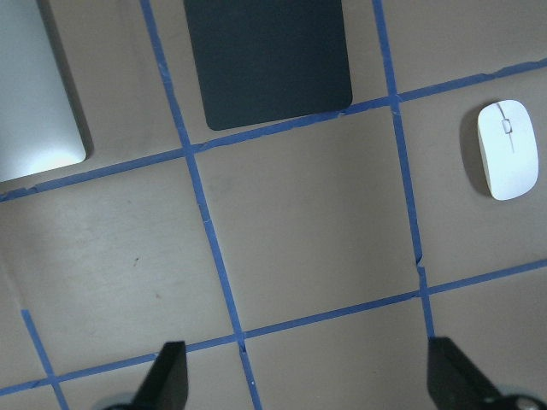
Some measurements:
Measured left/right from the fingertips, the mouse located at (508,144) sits 243 mm to the right.
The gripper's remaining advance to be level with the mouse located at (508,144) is 288 mm.
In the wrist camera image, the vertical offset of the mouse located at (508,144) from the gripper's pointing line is 93 mm up.
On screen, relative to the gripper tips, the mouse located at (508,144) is higher.
